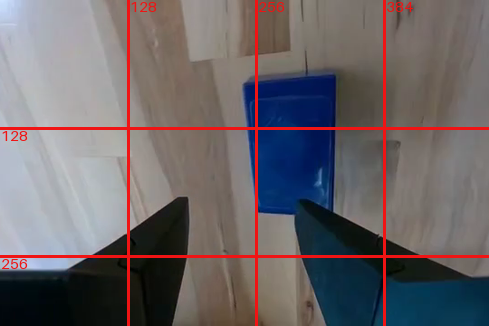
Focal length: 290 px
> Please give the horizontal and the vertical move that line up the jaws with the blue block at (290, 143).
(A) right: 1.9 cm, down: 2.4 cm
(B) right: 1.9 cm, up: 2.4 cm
(B) right: 1.9 cm, up: 2.4 cm
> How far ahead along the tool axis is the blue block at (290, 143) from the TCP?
1.5 cm
